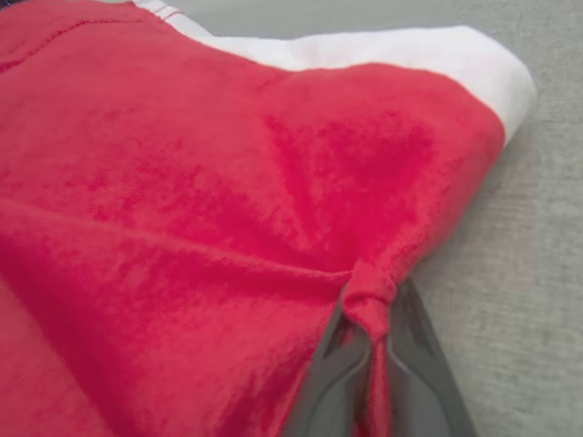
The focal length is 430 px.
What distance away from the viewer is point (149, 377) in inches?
3.92

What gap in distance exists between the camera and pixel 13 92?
149mm

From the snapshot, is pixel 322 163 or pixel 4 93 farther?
pixel 4 93

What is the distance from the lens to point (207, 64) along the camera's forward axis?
15.1 centimetres

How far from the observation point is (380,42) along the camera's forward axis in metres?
0.134

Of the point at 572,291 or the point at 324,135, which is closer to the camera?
the point at 572,291

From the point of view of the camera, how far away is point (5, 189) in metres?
0.130

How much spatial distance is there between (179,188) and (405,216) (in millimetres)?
61

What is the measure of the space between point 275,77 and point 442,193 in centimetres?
7.4

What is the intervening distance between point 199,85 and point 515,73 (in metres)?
0.093

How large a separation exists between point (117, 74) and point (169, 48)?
20 mm

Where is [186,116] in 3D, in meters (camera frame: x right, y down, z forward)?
(-0.030, -0.029, 0.134)

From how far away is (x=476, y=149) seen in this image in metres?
0.098

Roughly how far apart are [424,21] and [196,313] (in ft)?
0.565

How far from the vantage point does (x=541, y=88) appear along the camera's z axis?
13.0 cm

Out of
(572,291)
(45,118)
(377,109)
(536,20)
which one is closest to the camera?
(572,291)

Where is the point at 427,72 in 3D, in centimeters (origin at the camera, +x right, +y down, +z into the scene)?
(3.6, -3.9, 11.3)

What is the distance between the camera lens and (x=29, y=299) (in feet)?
0.372

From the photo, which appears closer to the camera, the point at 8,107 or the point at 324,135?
the point at 324,135

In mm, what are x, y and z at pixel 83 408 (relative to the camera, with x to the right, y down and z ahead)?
(-43, 40, 95)

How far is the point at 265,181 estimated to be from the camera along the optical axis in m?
0.117

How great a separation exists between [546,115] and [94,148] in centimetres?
13.0

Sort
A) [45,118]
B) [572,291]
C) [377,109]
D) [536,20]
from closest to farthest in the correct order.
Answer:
[572,291] → [377,109] → [45,118] → [536,20]
